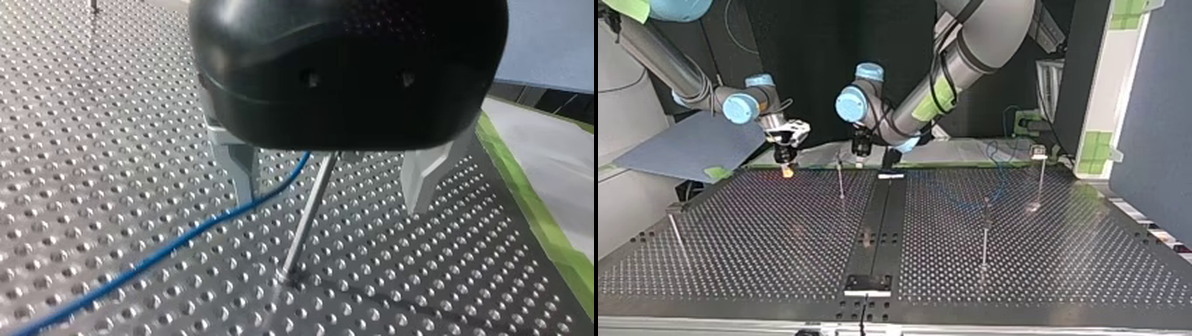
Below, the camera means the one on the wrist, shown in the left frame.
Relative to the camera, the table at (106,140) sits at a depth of 35.7 centimetres.
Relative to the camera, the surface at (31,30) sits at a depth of 48.0 centimetres.
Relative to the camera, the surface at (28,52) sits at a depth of 43.8 centimetres.
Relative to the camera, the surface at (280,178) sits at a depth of 38.5 centimetres.
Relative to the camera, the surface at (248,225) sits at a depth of 32.2 centimetres.
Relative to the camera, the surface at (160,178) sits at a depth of 33.7 centimetres.
